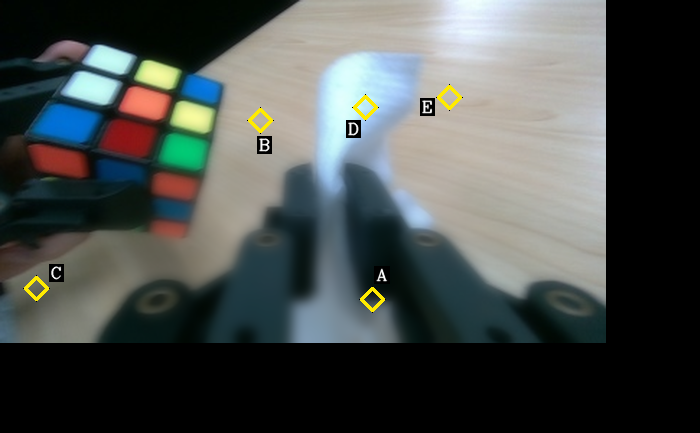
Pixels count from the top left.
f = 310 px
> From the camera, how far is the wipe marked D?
Approximately 10.8 cm.
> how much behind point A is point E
Estimated 18.1 cm.
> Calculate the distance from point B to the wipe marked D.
22.4 cm
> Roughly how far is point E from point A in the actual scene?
Just about 22.8 cm.
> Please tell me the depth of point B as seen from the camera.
Point B sits about 32.0 cm away.
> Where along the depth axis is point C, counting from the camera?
Point C sits about 25.4 cm away.
